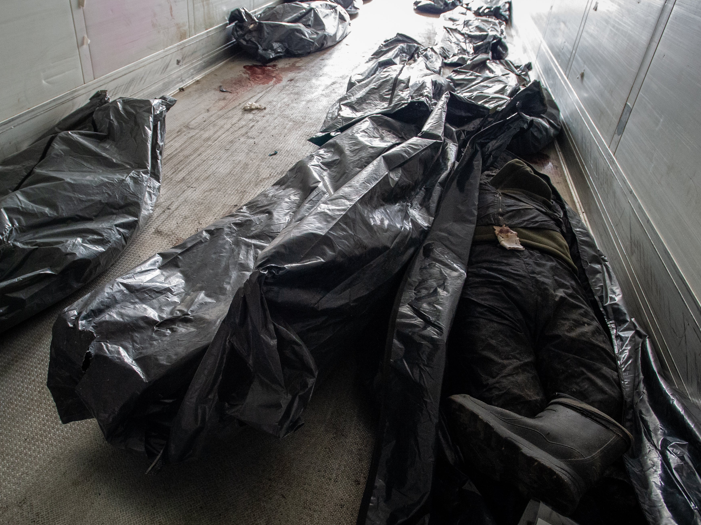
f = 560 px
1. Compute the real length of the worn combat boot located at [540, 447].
Around 0.290 meters
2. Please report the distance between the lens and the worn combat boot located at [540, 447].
Around 0.955 meters
